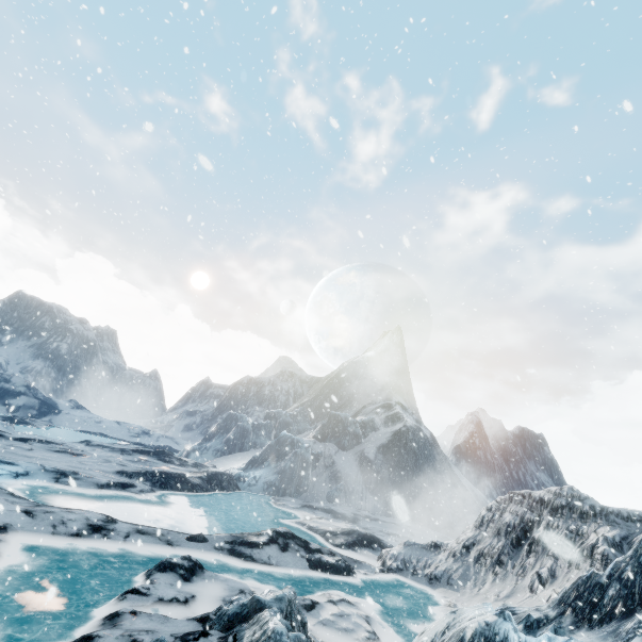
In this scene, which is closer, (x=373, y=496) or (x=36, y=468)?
(x=36, y=468)

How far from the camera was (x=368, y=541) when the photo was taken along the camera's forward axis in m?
18.5

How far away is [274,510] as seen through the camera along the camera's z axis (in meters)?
24.7

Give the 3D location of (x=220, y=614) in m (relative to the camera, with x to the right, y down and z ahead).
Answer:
(-1.96, 5.80, 6.53)

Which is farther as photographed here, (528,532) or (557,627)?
(528,532)

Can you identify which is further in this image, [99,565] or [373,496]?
[373,496]

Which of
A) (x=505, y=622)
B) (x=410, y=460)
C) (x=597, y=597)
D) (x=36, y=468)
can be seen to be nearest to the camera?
(x=505, y=622)

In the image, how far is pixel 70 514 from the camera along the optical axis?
11243mm

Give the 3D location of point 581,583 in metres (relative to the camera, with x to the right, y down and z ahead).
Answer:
(7.68, 7.85, 9.99)

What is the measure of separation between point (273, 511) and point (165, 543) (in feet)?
46.9

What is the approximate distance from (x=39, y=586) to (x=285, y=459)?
95.9ft

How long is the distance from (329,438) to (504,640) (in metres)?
36.0

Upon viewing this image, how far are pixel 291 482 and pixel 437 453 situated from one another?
19.1m

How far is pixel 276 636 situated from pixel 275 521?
56.8ft

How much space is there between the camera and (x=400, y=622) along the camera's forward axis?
10.4m

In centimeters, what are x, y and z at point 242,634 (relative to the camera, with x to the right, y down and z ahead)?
(-138, 554, 585)

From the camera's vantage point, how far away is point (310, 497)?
3287 centimetres

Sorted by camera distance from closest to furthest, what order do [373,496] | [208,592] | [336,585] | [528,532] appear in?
[208,592] < [336,585] < [528,532] < [373,496]

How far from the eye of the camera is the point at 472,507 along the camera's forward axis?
123ft

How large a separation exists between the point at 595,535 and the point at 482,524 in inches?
182

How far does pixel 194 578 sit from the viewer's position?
30.6 feet

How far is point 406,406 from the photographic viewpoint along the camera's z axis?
179 feet

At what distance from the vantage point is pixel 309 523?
69.8 ft
